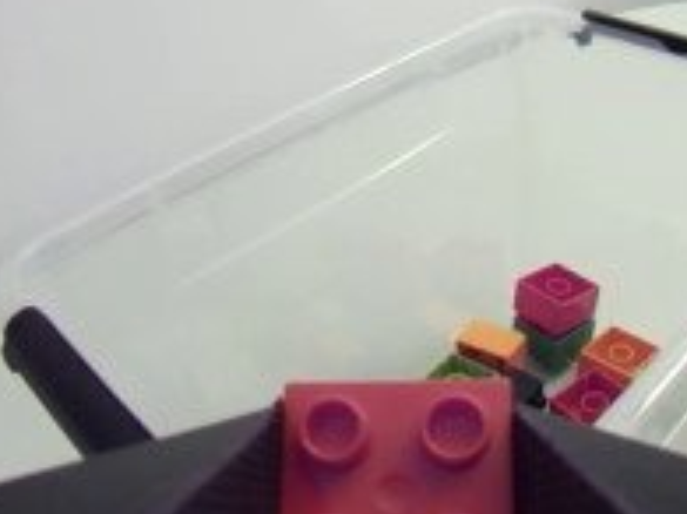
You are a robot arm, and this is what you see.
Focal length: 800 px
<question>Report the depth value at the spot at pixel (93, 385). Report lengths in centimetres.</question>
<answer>18.9 cm</answer>
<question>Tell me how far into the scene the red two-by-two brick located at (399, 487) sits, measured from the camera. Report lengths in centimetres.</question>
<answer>10.0 cm</answer>
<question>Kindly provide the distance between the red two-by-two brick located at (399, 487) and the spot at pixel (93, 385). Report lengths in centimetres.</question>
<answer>11.2 cm</answer>
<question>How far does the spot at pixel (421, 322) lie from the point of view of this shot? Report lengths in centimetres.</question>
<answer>38.5 cm</answer>
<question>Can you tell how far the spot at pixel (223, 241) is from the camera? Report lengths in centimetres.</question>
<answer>29.7 cm</answer>
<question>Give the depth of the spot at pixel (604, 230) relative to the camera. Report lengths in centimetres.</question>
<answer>38.7 cm</answer>
